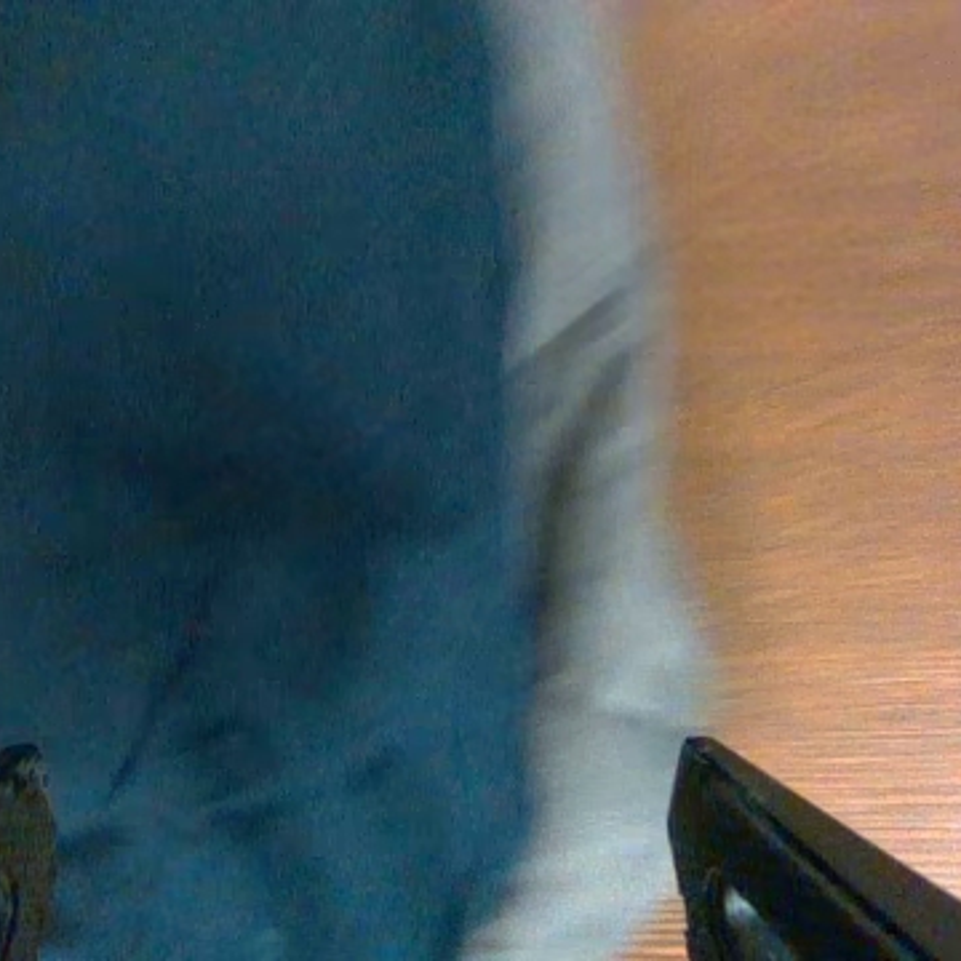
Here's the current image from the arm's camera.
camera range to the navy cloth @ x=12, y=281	21.5 centimeters
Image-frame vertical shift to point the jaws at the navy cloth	Up
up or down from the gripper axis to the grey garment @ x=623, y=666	Down
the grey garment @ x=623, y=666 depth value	18.9 centimeters
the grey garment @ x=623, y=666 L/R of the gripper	Right
